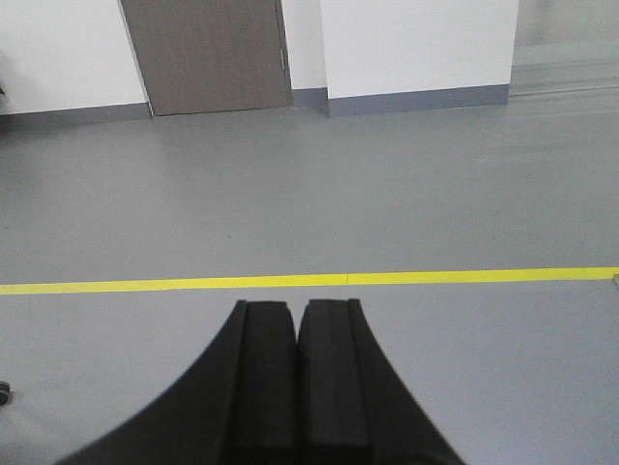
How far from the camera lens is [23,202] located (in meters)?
2.229

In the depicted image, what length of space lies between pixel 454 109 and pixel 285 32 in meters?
1.023

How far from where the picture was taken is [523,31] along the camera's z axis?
96.44 inches

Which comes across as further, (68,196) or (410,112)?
(410,112)

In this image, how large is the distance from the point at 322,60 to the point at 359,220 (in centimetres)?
135.2

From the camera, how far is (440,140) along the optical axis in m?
2.243

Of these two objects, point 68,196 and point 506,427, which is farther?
point 68,196

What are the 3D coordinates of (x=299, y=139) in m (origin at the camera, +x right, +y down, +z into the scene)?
(0.005, -0.365, 2.464)

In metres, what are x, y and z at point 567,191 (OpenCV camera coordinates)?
(0.976, -0.071, 1.753)

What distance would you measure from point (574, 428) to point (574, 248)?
25.67 inches

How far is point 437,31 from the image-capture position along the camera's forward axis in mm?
2389

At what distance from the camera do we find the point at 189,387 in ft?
0.324

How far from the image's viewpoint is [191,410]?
90mm

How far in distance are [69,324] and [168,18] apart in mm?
1922

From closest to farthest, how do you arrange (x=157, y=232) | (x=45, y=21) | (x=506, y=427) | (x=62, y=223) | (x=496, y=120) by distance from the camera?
(x=506, y=427), (x=157, y=232), (x=62, y=223), (x=496, y=120), (x=45, y=21)

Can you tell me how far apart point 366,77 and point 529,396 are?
6.090 feet

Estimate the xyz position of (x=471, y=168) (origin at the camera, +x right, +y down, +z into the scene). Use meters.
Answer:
(0.714, -0.177, 1.984)

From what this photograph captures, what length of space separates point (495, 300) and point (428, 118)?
1.365m

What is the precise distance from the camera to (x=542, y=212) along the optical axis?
1.657 meters

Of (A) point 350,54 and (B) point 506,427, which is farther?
(A) point 350,54

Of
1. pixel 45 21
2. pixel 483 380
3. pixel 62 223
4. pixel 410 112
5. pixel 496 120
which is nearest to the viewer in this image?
pixel 483 380

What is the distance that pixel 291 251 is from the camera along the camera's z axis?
1.646 meters

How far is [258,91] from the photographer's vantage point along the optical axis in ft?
9.529
